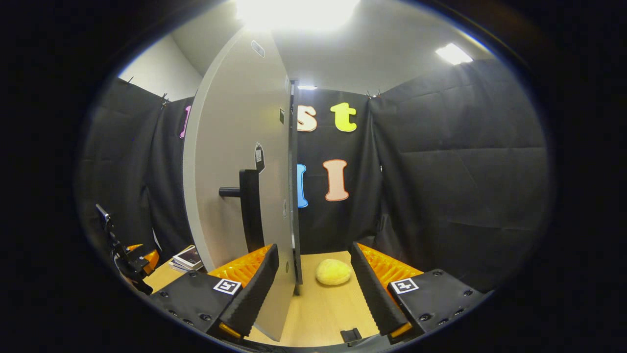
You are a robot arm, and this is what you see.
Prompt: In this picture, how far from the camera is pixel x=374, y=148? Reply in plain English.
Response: About 107.4 cm from the camera.

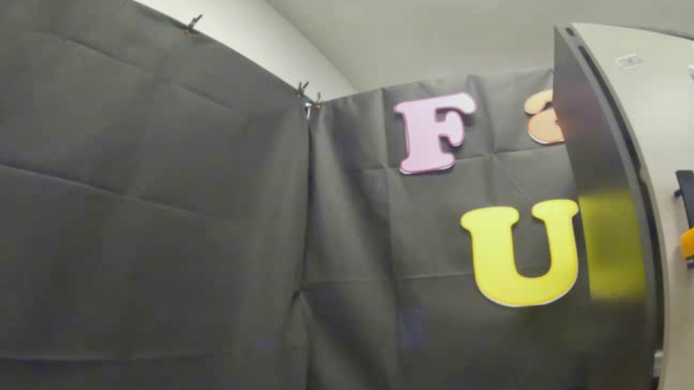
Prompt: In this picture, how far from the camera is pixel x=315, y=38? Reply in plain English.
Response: About 245.0 cm from the camera.

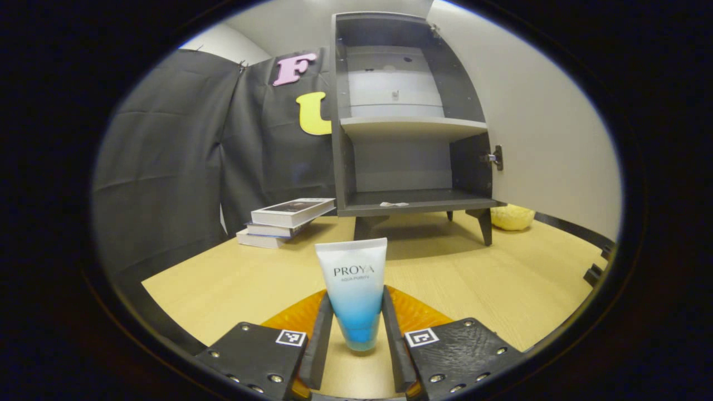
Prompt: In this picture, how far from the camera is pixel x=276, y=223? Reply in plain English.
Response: About 46.6 cm from the camera.

